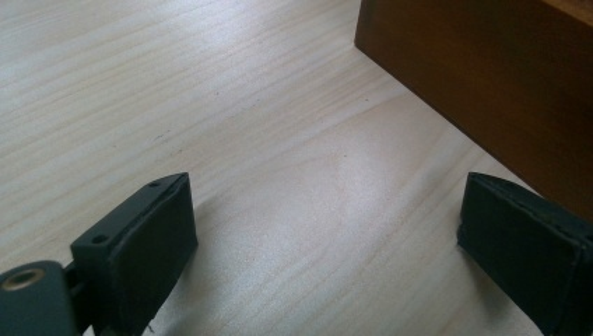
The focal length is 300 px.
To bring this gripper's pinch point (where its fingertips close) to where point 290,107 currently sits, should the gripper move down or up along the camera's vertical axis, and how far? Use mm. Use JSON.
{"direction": "up", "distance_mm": 34}

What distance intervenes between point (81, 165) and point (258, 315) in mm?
89

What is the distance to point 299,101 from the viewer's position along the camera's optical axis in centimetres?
13.5

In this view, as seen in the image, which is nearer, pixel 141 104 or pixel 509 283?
pixel 509 283

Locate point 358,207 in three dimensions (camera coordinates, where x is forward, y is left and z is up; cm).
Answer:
(11.4, -2.3, -1.5)

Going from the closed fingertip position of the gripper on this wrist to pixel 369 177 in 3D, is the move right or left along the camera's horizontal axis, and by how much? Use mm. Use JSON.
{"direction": "right", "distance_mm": 19}

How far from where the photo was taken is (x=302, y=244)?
0.107 metres

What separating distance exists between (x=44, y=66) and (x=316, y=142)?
0.133 meters

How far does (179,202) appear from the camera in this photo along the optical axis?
0.078 meters

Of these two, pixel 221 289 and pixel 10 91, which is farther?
pixel 10 91

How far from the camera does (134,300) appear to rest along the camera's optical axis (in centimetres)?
6.1

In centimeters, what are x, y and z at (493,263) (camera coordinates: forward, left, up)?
(8.3, -5.4, -2.6)

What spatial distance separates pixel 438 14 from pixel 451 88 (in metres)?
0.029

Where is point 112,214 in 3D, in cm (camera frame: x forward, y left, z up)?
(6.5, 4.0, -1.0)

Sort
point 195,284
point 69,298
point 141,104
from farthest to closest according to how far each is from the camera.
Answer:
point 141,104 → point 195,284 → point 69,298

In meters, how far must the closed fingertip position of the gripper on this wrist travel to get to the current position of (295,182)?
0.011

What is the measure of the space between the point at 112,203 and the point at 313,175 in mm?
76

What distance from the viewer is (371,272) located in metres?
0.104

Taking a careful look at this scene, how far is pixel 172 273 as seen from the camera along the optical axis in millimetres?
75

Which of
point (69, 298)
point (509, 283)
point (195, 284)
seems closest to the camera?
point (69, 298)

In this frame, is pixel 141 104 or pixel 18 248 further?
pixel 141 104

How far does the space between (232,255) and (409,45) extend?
0.110m

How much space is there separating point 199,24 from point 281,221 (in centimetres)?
11.2

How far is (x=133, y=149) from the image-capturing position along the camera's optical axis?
0.122 metres

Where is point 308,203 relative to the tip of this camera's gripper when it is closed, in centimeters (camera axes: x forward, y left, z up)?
(0.1, 0.5, -0.6)

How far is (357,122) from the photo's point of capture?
131 millimetres

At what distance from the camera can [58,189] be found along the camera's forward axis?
0.373 ft
